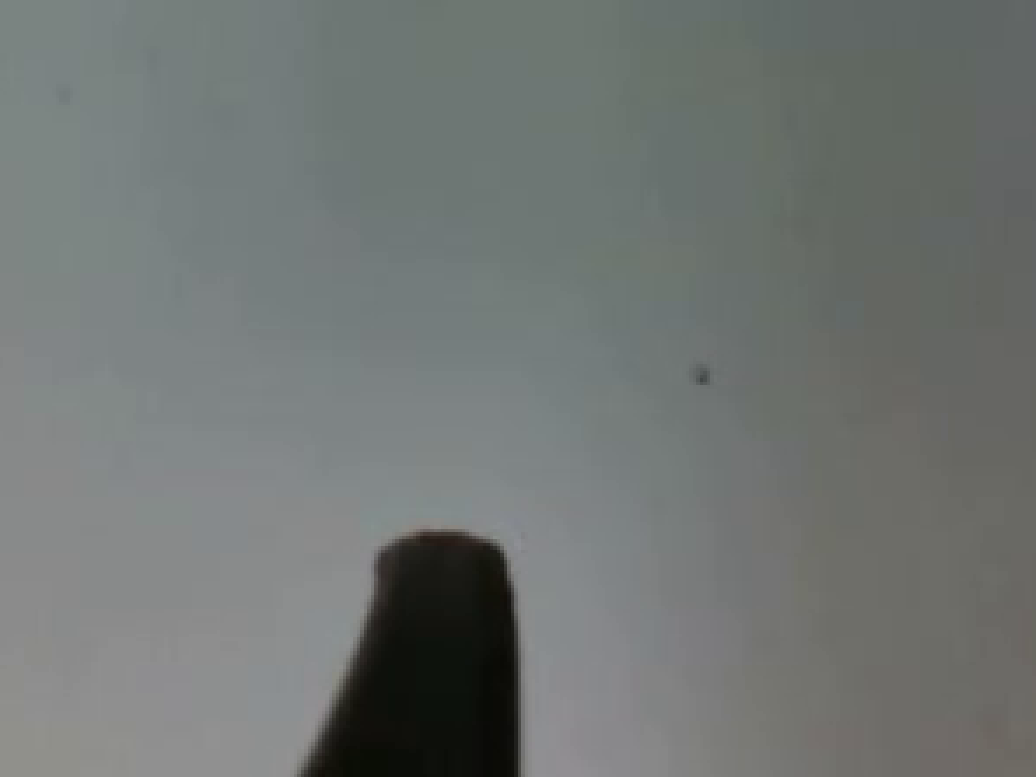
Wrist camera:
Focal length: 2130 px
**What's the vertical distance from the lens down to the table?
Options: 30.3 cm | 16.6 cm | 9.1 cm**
30.3 cm

